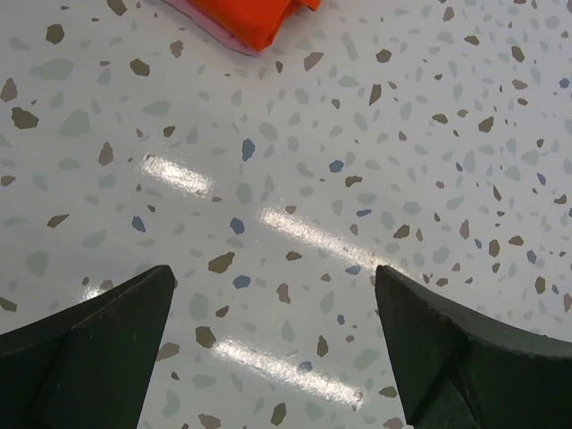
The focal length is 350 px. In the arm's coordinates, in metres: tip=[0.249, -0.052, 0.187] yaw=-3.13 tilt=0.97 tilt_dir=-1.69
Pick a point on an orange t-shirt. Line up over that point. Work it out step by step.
Orange t-shirt: at (253, 20)
Spot straight below the gripper: (244, 266)
Error right in the picture ≈ 0.000 m
Error up in the picture ≈ 0.205 m
Picture right, in the arm's axes = (cos(yaw), sin(yaw)) = (cos(-3.13), sin(-3.13)) = (-1.000, -0.012)
Picture up, in the arm's axes = (-sin(yaw), cos(yaw)) = (0.012, -1.000)
Move = error right · picture right + error up · picture up = 0.000 · (-1.000, -0.012) + 0.205 · (0.012, -1.000) = (0.002, -0.205) m
New position = tip + move = (0.249, -0.052) + (0.002, -0.205) = (0.251, -0.257) m
Length of the move = √(0.002² + (-0.205)²) = 0.205 m
Lined up before the move (within 0.02 m)? 0.205 ≥ 0.02, so no
